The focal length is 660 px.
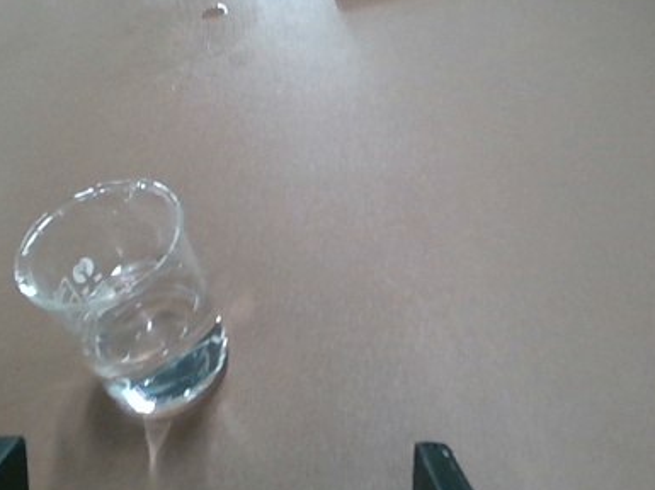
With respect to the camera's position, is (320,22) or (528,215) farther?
(320,22)

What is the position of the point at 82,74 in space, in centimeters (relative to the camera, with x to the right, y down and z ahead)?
(-14.4, -10.1, 37.3)

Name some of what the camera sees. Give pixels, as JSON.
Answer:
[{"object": "glass", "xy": [130, 298]}]

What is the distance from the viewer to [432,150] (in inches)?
10.87

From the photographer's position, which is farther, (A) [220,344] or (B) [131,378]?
(A) [220,344]

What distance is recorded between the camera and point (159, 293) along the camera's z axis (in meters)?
0.18

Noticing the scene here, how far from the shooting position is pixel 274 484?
18.5cm

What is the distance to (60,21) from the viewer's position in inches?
17.08

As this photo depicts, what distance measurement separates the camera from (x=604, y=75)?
295mm

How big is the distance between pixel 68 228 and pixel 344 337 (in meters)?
0.09

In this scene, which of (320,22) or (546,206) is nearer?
(546,206)

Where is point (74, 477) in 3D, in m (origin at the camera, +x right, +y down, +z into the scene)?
(-0.076, 0.070, 0.194)

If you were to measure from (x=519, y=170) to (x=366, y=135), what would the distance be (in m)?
0.07

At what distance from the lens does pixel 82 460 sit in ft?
0.65

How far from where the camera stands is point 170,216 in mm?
200

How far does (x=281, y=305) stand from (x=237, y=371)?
2.9 cm

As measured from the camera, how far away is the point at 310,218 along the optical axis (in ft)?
0.84

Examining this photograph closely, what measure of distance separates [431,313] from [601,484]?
6.8cm
